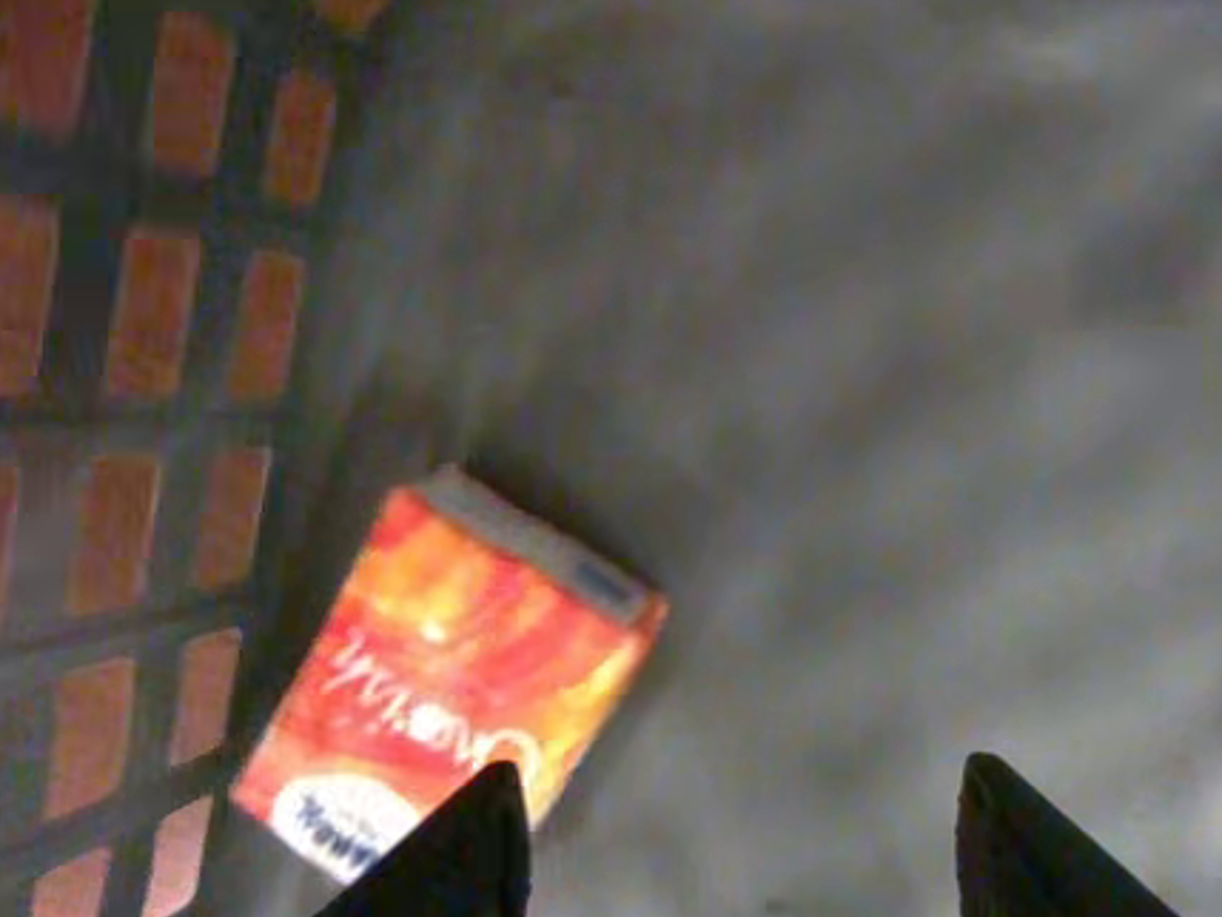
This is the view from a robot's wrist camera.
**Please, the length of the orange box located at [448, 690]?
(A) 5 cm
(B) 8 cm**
B

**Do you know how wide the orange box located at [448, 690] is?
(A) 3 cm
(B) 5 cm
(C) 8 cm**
B

